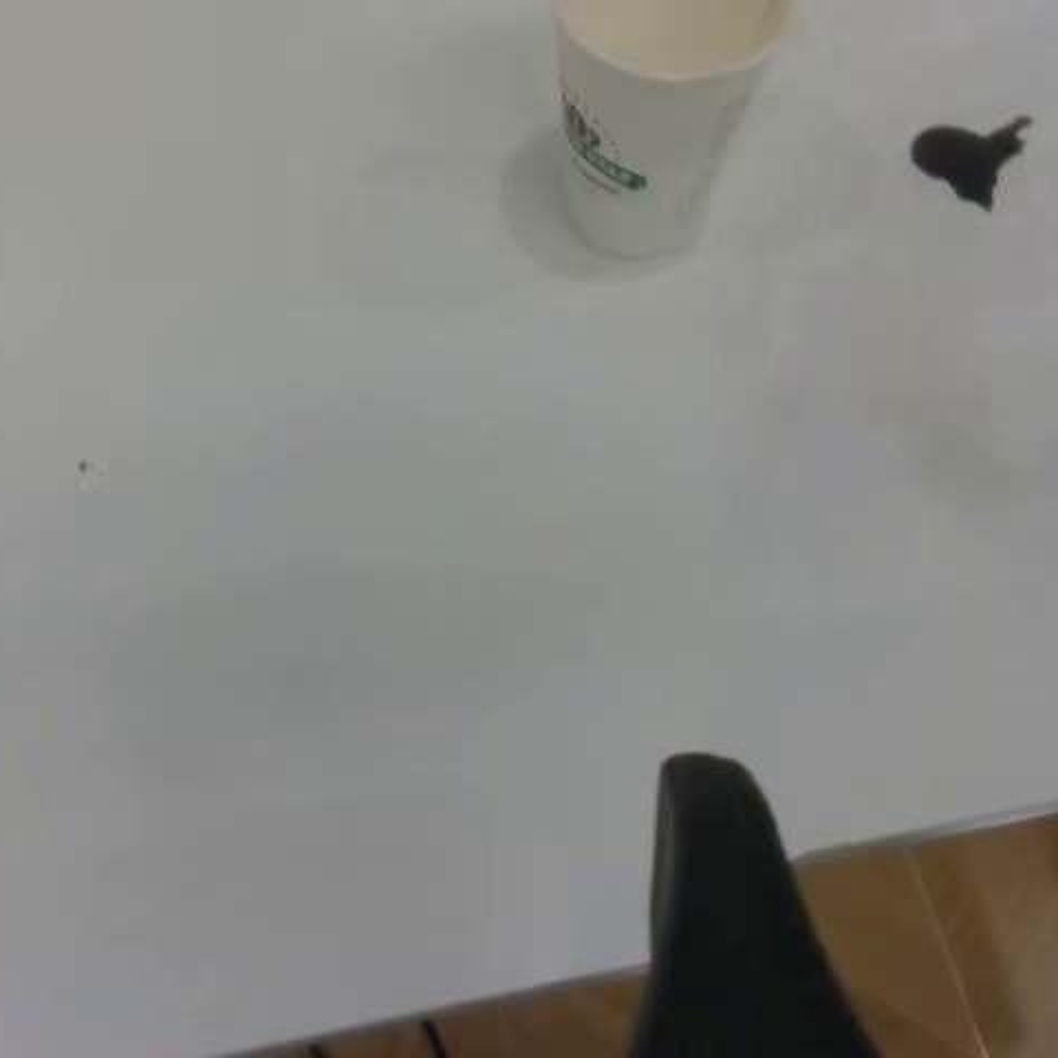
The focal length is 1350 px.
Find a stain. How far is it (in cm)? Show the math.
Location: (966, 157)
Opposite edges: (934, 126), (1004, 163)
Apparent span = sqrt((1004 - 934)^2 + (163 - 126)^2) = 79 px
Physical span: about 3.5 cm
Depth = focal length * physical span / apparent span = 1350 * 3.5 / 79 = 59.8 cm
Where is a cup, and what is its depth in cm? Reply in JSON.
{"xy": [657, 120], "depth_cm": 47.5}
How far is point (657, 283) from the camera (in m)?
0.577
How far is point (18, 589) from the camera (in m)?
0.523
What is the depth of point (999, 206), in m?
0.590
